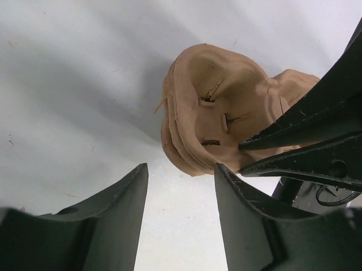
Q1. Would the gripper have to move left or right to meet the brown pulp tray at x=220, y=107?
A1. right

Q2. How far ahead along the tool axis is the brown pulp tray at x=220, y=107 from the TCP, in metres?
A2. 0.080

